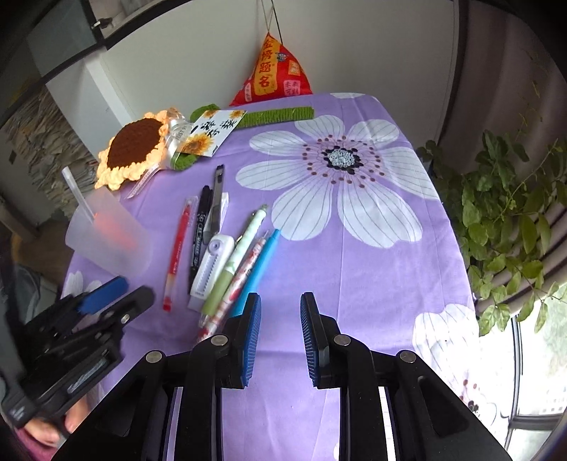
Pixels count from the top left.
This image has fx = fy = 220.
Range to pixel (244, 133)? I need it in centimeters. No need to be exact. About 32 cm.
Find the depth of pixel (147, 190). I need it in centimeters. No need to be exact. 30 cm, roughly.
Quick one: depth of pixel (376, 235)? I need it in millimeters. 194 mm from the camera.
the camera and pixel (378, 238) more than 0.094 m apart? Yes.
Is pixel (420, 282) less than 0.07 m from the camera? No.
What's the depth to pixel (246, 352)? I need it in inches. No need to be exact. 3 in from the camera.
